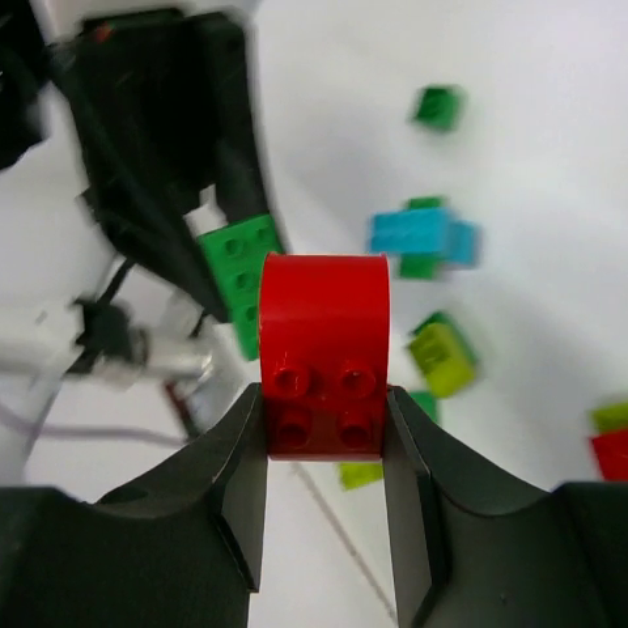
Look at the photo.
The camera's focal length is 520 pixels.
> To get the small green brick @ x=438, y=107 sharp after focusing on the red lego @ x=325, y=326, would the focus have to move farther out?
Yes
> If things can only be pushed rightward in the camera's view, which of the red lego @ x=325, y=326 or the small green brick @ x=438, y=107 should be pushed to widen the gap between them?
The small green brick
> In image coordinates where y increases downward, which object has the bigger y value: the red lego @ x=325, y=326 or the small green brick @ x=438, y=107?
The red lego
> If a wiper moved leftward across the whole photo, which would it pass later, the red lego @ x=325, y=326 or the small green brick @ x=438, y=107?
The red lego
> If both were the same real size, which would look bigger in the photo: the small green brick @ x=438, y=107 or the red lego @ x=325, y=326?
The red lego
